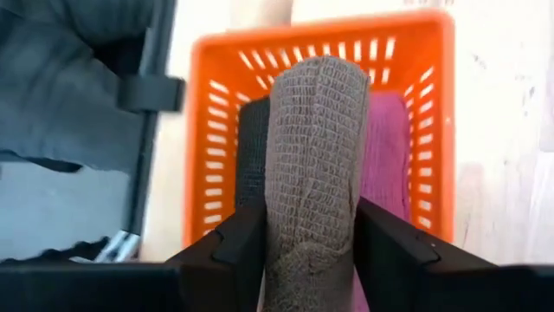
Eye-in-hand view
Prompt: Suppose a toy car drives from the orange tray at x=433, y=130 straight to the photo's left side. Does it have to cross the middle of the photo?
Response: yes

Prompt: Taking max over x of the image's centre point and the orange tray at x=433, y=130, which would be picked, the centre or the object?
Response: the object

